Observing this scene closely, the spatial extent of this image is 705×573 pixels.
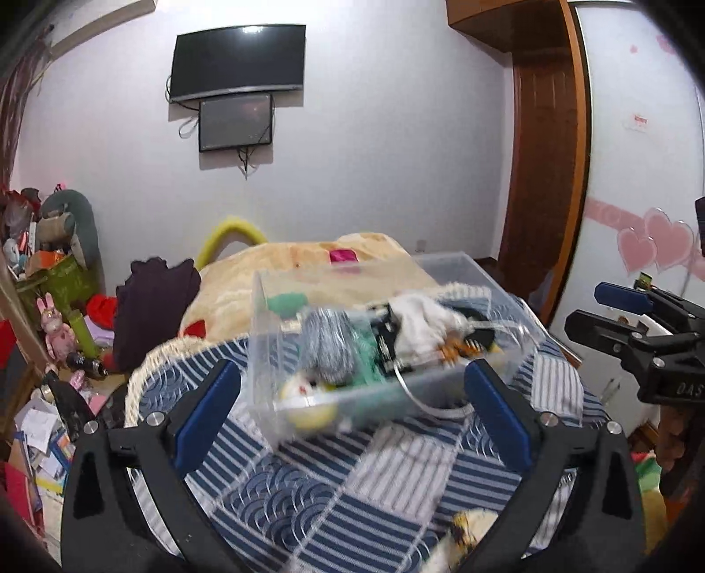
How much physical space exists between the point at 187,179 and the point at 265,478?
150.2cm

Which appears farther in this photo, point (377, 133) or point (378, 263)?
point (377, 133)

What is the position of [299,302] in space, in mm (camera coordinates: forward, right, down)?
(305, -61, 20)

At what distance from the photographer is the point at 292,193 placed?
1.459 meters

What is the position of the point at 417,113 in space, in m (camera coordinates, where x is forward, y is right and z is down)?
(1.485, 0.425, -1.127)

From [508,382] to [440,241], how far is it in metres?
1.894

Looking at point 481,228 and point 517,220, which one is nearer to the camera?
point 517,220

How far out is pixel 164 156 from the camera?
1075 millimetres

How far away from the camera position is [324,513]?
0.494 feet

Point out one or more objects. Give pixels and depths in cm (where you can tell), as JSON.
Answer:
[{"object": "grey knit roll", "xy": [328, 347], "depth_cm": 20.9}, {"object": "clear bin", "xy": [466, 282]}, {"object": "bed", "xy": [334, 485], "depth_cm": 17.1}]

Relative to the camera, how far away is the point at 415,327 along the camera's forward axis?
21.3 centimetres

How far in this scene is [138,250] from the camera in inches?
47.95

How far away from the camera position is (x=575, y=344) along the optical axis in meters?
1.052

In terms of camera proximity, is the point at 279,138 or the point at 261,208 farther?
the point at 261,208

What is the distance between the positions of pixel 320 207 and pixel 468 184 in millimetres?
1184

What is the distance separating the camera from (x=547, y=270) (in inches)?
66.60

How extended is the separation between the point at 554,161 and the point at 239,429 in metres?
2.260

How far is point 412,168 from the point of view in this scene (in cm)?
165.5
